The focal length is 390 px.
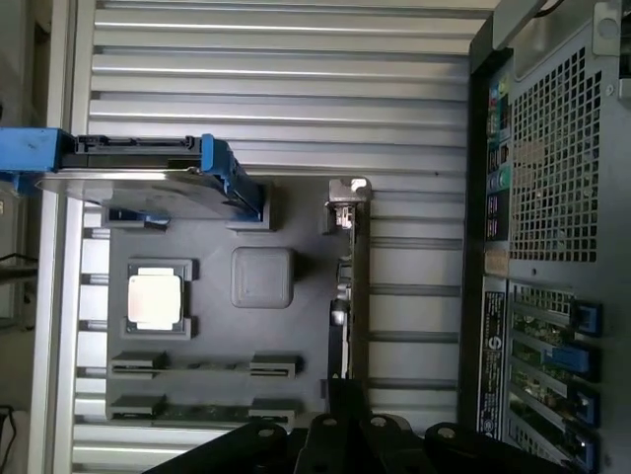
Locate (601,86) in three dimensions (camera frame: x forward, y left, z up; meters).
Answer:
(0.185, -0.138, 0.075)

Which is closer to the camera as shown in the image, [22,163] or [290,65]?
[22,163]

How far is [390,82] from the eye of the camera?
328 millimetres

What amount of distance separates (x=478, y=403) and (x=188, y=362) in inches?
9.21

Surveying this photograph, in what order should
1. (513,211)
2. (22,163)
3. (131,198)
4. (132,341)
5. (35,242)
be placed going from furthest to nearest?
(35,242) > (132,341) > (513,211) > (131,198) > (22,163)

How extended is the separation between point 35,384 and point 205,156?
293 mm

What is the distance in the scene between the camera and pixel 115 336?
316mm

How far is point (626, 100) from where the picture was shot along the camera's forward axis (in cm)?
17.1

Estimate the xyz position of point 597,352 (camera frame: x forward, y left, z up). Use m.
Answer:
(0.180, -0.133, -0.052)

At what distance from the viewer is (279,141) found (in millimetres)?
329

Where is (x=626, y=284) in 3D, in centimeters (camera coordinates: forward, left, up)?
(16.7, -13.5, -1.9)

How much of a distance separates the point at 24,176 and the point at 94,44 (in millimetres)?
219

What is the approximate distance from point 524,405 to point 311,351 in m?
0.158

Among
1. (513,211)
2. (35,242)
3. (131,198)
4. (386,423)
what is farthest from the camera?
(35,242)

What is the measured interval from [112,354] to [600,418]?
32.9 centimetres

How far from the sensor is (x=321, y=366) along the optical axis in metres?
0.316

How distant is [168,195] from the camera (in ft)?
0.704

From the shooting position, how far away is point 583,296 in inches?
7.62

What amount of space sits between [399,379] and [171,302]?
0.195 meters

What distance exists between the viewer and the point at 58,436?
32.4cm

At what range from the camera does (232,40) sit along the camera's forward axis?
334mm

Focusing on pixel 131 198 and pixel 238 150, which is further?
pixel 238 150

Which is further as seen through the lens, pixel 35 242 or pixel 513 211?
pixel 35 242
